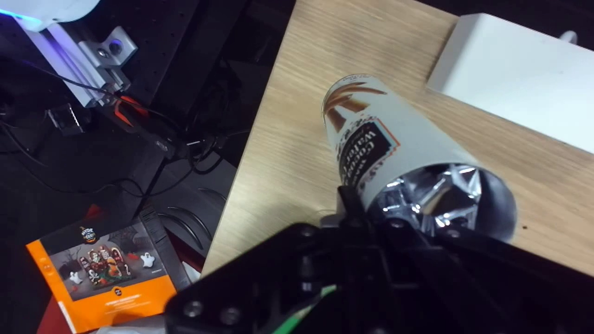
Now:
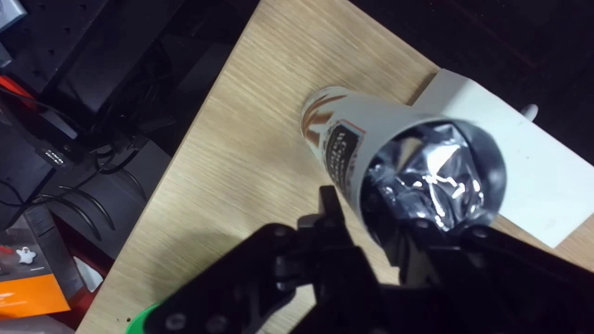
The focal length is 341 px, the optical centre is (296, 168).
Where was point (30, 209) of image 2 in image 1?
[148, 220]
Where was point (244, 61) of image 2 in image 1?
[290, 51]
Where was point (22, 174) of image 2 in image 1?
[142, 171]
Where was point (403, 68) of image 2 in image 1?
[426, 26]
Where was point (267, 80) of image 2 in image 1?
[311, 64]
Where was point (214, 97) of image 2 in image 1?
[271, 86]
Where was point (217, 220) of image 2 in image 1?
[287, 193]
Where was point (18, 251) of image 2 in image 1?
[142, 257]
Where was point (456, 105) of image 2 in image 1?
[474, 38]
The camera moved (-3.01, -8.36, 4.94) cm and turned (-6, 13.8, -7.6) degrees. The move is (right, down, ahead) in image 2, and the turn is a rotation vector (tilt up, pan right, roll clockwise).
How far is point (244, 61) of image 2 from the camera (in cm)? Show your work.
In image 1: (290, 51)
Lens distortion: small
With the camera's turn undone = (290, 51) rotated by (6, -13.8, 7.6) degrees = (223, 0)
Disparity in y = 0 - 61 = -61 px
Pixels from centre = 0 - 168 = -168 px
Depth = (focal length * move down - pixels from centre * move ahead) / disparity = (341 * (-8.36) - (-168) * 4.94) / (-61) = (-2850.76 - (-829.92)) / (-61) = -2020.84 / (-61) = 33.1 cm
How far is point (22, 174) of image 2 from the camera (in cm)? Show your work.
In image 1: (142, 171)
Lens distortion: small
With the camera's turn undone = (142, 171) rotated by (6, -13.8, 7.6) degrees = (31, 103)
Disparity in y = 103 - 174 = -71 px
Pixels from centre = 103 - 168 = -65 px
Depth = (focal length * move down - pixels from centre * move ahead) / disparity = (341 * (-8.36) - (-65) * 4.94) / (-71) = (-2850.76 - (-321.1)) / (-71) = -2529.66 / (-71) = 35.6 cm
